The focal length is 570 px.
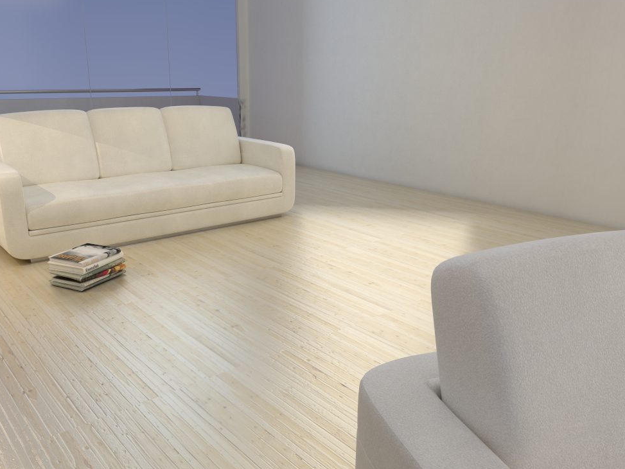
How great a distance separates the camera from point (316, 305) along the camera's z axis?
287 cm

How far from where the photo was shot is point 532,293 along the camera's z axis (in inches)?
35.6

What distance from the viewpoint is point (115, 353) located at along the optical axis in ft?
7.72

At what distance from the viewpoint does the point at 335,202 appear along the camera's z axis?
203 inches

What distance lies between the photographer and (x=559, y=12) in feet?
14.6

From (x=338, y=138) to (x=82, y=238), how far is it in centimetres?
366

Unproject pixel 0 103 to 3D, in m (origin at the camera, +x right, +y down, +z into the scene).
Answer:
(-3.25, -1.36, 5.92)

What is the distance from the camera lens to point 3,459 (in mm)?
1704

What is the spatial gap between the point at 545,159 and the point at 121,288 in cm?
352

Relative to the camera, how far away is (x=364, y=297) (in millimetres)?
2988

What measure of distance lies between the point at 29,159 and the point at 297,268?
1.98 meters

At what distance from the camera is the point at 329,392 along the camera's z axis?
2.09 metres

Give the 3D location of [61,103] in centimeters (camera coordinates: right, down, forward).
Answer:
(-279, -146, 630)

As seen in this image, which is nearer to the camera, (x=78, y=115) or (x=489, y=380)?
(x=489, y=380)

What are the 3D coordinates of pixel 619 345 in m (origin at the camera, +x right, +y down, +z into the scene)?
(0.50, 0.18, 0.93)

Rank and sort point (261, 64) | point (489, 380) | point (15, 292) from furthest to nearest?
point (261, 64), point (15, 292), point (489, 380)

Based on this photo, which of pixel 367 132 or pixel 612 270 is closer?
pixel 612 270

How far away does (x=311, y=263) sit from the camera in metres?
3.51

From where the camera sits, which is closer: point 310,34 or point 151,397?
point 151,397

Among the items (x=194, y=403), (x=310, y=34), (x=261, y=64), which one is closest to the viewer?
(x=194, y=403)

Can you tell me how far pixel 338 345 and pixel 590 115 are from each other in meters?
3.14

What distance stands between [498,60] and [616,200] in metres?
1.53

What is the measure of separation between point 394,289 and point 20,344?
6.02 feet
